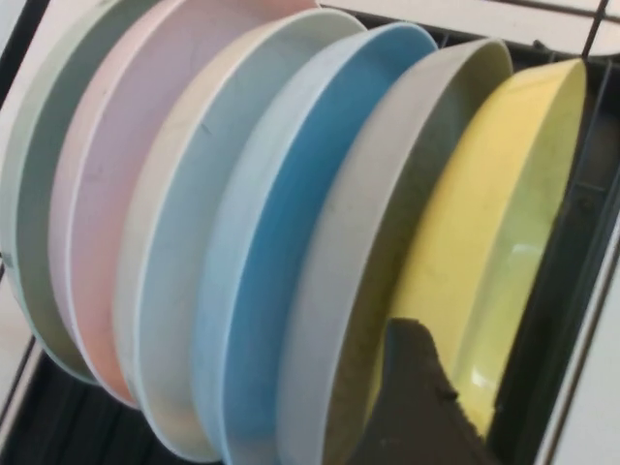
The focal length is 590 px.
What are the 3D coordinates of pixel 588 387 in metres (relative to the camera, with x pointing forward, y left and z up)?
(0.309, -0.143, -0.078)

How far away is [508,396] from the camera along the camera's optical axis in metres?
0.32

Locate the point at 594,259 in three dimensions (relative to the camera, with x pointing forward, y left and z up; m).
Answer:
(0.313, -0.148, -0.011)

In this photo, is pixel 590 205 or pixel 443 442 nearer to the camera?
pixel 443 442

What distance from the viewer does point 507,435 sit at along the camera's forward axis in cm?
31.2

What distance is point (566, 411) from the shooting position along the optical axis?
31.1 cm

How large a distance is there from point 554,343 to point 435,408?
25.7cm

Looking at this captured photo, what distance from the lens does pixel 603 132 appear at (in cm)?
32.5

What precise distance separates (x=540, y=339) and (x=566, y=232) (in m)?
0.06

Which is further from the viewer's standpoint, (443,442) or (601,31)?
(601,31)

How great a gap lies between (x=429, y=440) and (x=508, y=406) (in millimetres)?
265

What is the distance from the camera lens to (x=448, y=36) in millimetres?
370

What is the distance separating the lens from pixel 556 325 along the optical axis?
0.31 metres

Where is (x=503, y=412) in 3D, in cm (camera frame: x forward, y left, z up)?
(31.5, -10.1, -9.2)

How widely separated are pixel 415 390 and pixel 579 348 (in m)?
0.26

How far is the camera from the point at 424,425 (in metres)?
0.08

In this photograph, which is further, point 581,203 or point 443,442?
point 581,203

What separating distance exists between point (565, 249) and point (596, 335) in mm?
48

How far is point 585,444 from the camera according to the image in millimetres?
305

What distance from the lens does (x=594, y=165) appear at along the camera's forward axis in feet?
1.06

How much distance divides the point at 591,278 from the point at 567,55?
132mm
